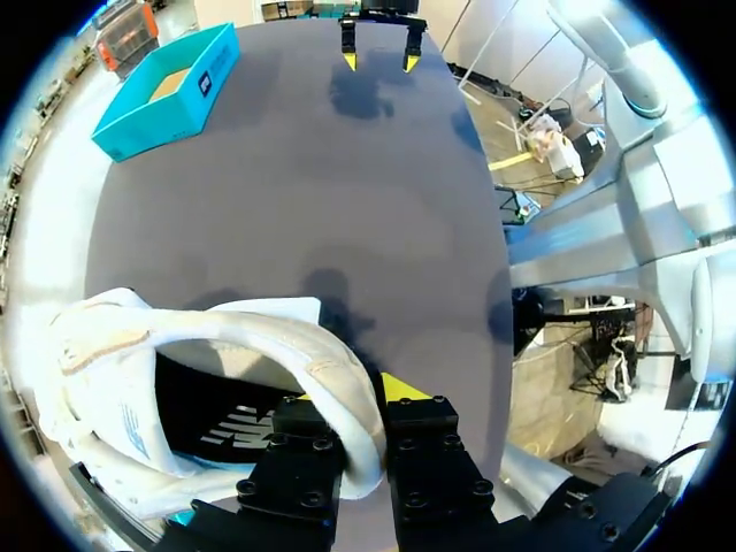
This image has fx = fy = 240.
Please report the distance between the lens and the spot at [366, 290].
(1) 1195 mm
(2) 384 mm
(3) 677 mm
(2) 384 mm
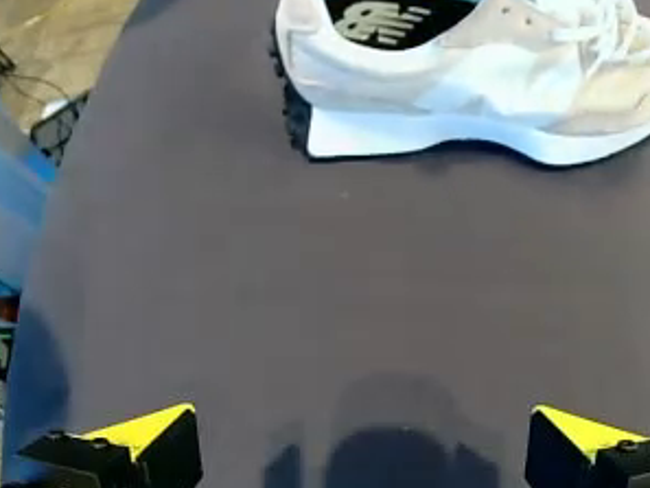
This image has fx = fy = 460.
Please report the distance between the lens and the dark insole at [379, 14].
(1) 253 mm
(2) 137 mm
(1) 253 mm
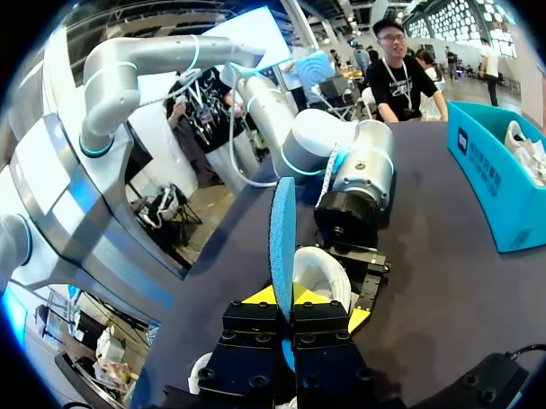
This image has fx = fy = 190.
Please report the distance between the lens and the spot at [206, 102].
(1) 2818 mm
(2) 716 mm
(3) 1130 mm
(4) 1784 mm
(3) 1130 mm
